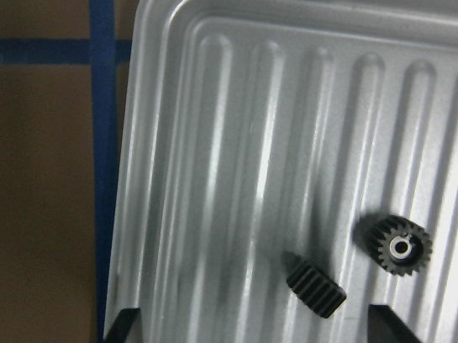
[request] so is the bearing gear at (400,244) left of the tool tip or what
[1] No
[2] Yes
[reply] [1] No
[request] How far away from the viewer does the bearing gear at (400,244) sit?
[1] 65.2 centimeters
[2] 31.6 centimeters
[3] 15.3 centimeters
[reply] [3] 15.3 centimeters
